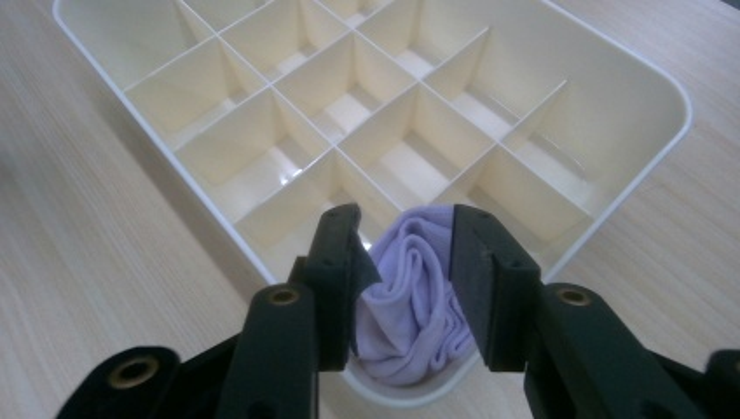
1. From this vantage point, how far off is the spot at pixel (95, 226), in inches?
Somewhere near 9.4 in.
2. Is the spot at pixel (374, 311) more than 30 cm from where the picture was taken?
No.
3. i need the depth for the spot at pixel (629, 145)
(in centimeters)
It's about 19.9 cm away.
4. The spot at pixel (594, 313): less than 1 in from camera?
No.
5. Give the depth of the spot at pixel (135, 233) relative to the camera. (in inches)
9.3 in.
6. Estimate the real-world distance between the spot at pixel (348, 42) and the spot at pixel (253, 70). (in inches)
Around 2.4 in.
